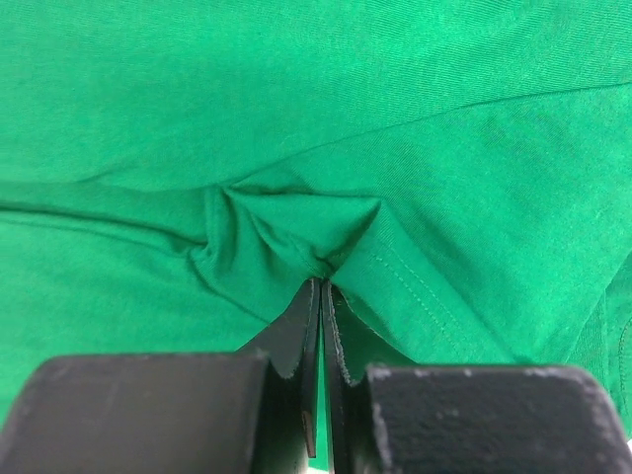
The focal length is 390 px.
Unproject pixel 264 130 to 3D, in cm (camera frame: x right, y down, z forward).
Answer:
(-1.9, -3.6, 12.5)

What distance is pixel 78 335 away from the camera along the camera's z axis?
0.15m

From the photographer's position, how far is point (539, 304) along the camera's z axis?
16.7 cm

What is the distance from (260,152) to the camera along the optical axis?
125mm

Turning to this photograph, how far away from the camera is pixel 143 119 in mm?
124

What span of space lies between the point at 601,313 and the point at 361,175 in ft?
0.45

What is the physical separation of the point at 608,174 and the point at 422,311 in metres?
0.09

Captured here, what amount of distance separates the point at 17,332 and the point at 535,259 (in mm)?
210

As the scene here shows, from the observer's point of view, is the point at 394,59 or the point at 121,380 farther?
the point at 394,59

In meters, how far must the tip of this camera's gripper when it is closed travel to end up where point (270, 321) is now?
0.03

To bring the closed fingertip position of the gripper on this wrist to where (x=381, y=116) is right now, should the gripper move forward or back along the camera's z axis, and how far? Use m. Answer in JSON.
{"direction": "back", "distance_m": 0.022}

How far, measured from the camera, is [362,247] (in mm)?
143

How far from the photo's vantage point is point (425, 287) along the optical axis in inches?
6.01

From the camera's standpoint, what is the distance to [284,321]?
3.95 inches

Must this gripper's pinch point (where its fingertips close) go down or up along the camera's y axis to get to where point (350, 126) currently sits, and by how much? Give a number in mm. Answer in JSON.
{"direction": "up", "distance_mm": 56}

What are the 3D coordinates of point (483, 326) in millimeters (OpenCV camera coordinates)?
(68, 36, 166)

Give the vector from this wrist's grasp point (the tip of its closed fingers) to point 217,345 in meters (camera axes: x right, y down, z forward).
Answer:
(-0.042, 0.024, 0.009)

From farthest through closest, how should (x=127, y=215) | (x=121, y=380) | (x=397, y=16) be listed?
(x=127, y=215) → (x=397, y=16) → (x=121, y=380)

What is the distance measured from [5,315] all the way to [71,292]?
0.03 meters

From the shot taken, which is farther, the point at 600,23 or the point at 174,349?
the point at 174,349

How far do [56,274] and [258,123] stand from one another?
9.7 centimetres

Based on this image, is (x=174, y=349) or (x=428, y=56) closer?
(x=428, y=56)

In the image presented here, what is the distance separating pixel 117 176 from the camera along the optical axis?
127 millimetres

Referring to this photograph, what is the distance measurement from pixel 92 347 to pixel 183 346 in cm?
3.7

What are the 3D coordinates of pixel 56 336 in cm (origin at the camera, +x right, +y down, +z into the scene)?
(-10.7, 3.7, 15.4)

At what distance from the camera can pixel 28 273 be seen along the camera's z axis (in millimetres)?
144

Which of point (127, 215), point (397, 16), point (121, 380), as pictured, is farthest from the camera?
point (127, 215)
